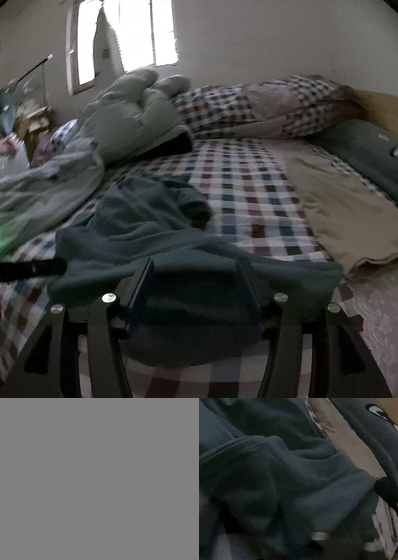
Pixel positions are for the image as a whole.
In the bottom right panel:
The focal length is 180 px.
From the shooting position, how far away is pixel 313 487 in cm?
14.7

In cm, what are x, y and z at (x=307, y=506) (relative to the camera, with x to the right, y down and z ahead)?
(0.7, 2.0, 13.4)

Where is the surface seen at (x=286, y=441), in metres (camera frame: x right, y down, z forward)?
(-0.011, -0.036, 0.169)

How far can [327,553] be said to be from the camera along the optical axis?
7.5 centimetres

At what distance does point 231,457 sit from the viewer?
0.10m

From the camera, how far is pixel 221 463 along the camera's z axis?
10.0cm

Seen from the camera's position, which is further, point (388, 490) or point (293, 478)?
point (388, 490)

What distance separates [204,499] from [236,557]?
0.05 metres

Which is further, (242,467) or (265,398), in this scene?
(265,398)

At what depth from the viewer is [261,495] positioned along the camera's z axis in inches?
4.19

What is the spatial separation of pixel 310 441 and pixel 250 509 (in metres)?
0.10

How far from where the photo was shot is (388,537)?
0.39 m

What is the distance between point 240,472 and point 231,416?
0.243 ft

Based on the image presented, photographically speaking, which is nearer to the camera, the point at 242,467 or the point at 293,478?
the point at 242,467

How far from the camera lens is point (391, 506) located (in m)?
0.18

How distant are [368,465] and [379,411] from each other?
0.43m

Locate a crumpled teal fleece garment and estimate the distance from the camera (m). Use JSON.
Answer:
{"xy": [252, 428], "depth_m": 0.156}

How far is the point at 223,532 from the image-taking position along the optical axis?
11.6 cm
